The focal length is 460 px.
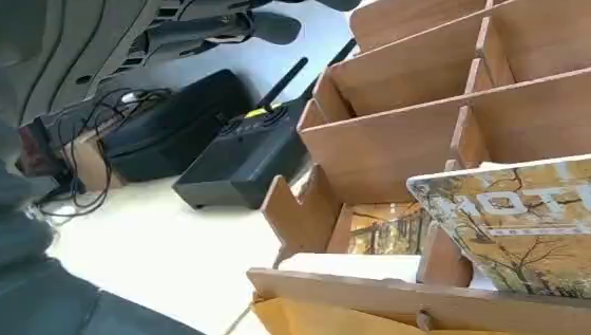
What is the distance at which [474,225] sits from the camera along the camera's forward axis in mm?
102

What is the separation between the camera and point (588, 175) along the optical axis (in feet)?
0.244

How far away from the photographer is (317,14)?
0.648 metres

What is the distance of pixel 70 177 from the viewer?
1090 mm

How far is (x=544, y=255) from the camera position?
0.100 metres

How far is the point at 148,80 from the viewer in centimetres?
103.0

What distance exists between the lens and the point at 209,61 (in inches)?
34.14
